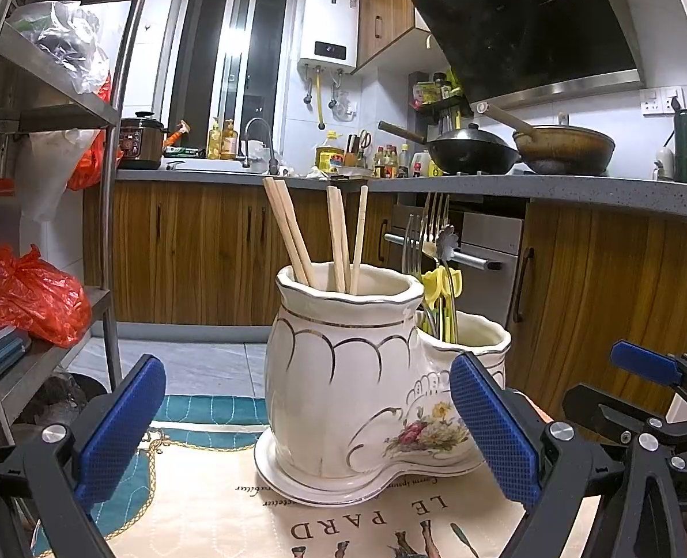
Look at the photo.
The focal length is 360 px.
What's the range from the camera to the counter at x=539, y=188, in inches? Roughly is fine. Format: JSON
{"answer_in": 23}
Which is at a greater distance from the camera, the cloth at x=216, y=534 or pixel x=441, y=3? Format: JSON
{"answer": "pixel x=441, y=3"}
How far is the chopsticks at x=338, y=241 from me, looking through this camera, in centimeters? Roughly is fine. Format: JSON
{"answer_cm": 23}
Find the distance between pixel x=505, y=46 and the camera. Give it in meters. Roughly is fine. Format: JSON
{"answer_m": 1.03}
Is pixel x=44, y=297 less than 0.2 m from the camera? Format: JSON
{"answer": false}
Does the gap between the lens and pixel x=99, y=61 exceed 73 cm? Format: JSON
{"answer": false}
